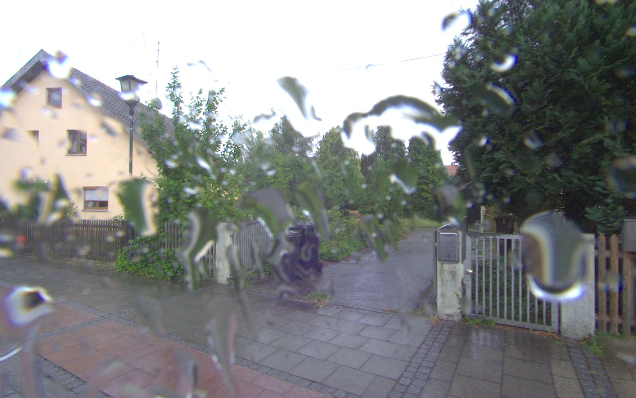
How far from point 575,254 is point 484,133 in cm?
166

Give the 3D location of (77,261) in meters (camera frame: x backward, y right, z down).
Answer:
(-8.30, -6.15, 1.39)

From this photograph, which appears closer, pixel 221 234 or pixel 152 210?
pixel 221 234

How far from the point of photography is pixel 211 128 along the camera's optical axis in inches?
292

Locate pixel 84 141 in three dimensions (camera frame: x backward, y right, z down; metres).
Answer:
(-17.57, -12.62, -3.31)

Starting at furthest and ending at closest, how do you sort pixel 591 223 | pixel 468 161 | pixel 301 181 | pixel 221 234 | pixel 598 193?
1. pixel 301 181
2. pixel 221 234
3. pixel 468 161
4. pixel 591 223
5. pixel 598 193

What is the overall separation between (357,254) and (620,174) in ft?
20.7

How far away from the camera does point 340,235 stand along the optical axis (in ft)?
33.5

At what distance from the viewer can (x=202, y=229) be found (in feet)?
20.0

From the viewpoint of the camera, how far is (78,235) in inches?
338

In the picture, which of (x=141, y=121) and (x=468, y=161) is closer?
(x=468, y=161)

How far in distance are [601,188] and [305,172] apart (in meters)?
11.2

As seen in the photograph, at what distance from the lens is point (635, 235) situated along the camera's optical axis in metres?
3.17

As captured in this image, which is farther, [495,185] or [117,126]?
[117,126]

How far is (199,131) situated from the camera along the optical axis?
7.61m

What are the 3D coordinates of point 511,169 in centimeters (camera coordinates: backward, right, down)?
(-401, 238, -42)

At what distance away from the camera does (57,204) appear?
32.1 feet

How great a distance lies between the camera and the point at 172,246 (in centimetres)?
670

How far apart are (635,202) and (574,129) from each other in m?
1.13

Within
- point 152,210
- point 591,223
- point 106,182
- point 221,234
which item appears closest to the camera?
point 591,223

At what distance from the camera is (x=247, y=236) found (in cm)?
642

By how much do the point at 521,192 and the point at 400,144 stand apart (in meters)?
38.2

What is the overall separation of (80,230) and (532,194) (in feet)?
32.5
